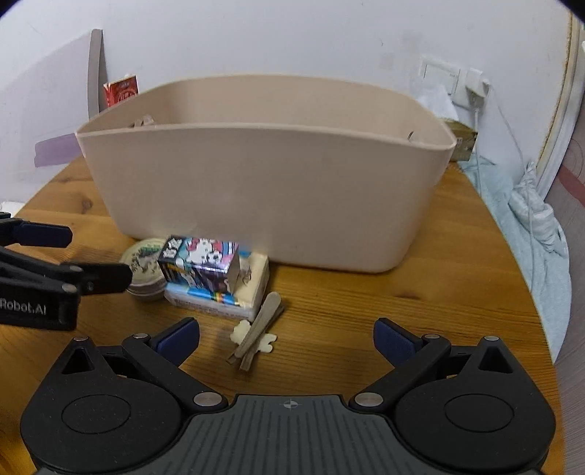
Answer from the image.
the surface at (70, 268) vs the surface at (504, 208) farther ... surface at (504, 208)
less depth (the surface at (267, 299) vs the surface at (328, 271)) ... surface at (267, 299)
range to the surface at (525, 242) (inches) ... 14.5
the surface at (141, 82)-the surface at (408, 204) closer to camera ... surface at (408, 204)
est. distance the surface at (141, 82) to the surface at (408, 204) (inches) ... 28.0
the surface at (328, 271) to the surface at (70, 268) straight line (inches) ... 7.1
real distance the surface at (267, 299) to the surface at (525, 242) (inches) ... 19.4
